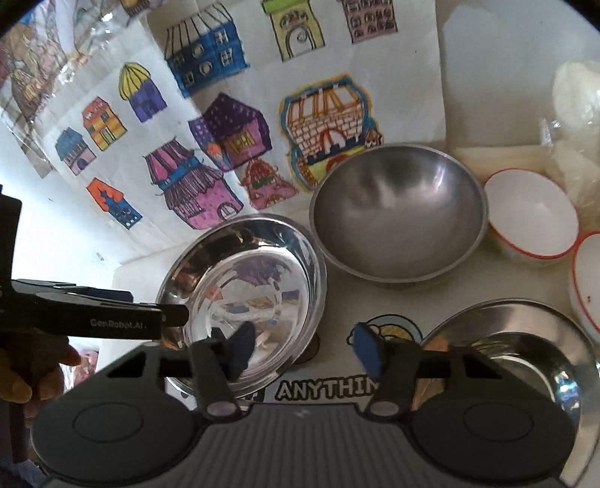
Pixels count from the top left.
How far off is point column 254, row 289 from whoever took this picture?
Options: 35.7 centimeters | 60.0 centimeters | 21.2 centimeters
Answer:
21.2 centimeters
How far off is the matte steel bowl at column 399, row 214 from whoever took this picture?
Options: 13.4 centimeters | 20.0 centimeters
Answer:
20.0 centimeters
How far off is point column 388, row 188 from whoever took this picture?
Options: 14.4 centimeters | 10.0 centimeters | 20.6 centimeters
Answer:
20.6 centimeters
